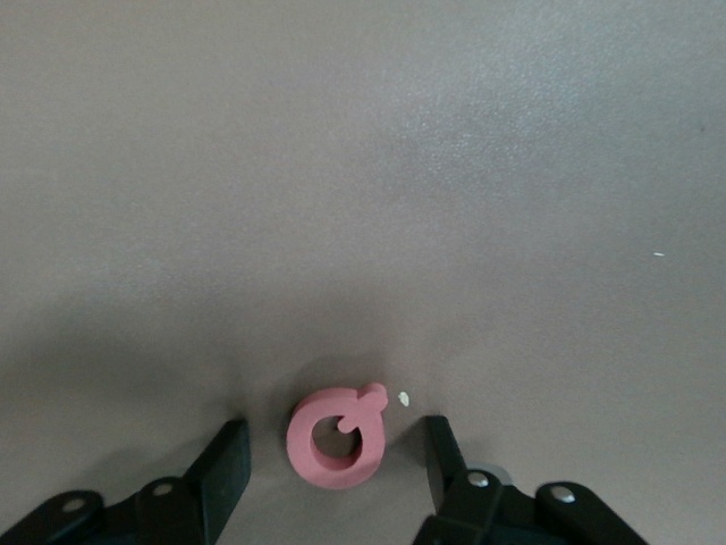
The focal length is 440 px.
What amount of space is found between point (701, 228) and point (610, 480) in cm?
9.2

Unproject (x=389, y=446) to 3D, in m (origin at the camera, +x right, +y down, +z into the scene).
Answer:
(0.008, 0.060, 0.151)

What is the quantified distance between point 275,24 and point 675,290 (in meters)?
0.158

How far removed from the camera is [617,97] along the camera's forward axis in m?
0.141

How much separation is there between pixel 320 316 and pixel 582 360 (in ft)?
0.297

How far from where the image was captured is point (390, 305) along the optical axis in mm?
147

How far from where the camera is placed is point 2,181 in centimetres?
14.2

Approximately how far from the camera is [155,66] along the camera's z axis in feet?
0.457

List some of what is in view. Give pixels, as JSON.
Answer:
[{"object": "pink ring-shaped letter", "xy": [338, 437]}]

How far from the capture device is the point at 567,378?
0.149m

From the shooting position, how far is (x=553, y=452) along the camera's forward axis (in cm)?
15.2

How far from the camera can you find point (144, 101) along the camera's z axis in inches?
5.53

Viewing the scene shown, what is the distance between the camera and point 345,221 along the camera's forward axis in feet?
0.473

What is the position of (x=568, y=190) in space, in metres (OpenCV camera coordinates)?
(0.067, -0.028, 0.144)

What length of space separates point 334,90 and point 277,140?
2.4 cm
